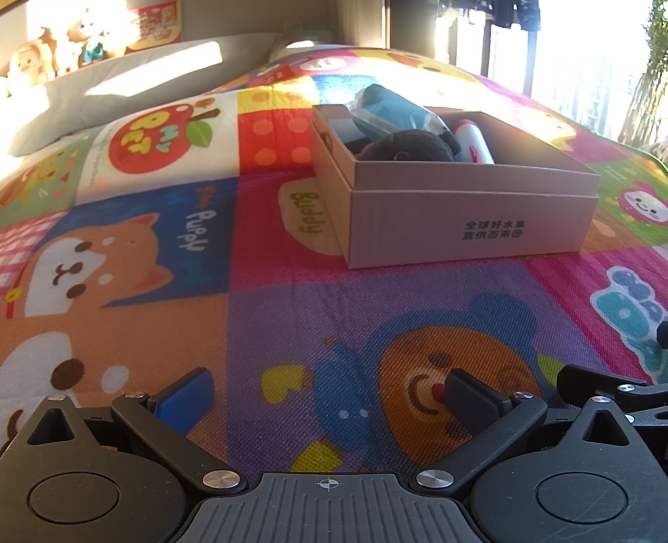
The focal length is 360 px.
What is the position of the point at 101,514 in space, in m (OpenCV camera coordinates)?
(-0.040, 0.042, 0.042)

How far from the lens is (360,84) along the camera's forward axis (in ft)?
1.45

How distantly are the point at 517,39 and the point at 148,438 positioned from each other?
3.48 meters

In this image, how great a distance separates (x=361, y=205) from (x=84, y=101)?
145.2 cm

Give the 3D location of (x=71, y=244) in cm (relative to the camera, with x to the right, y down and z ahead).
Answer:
(-22.6, -2.6, 25.2)

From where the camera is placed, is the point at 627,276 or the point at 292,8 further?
the point at 292,8

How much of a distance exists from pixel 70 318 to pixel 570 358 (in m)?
0.29

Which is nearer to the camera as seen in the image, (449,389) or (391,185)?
(449,389)

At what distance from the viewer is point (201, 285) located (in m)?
0.21

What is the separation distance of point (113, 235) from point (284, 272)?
16.3 centimetres

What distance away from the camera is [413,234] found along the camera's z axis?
0.21m

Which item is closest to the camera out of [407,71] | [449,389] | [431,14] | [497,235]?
[449,389]

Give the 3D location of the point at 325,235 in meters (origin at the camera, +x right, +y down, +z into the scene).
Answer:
(-0.006, -0.025, 0.256)

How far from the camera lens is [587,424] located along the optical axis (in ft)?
0.22

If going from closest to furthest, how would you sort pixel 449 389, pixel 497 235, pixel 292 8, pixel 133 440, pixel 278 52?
pixel 133 440 → pixel 449 389 → pixel 497 235 → pixel 278 52 → pixel 292 8

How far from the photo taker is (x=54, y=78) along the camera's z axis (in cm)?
99.0

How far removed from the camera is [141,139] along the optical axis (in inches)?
14.47

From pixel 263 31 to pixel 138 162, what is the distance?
1259mm

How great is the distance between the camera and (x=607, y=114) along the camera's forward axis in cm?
184.5

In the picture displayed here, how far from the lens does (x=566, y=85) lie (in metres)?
2.14

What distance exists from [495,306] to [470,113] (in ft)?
0.85

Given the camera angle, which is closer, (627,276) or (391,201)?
(391,201)

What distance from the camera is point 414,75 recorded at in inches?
19.21
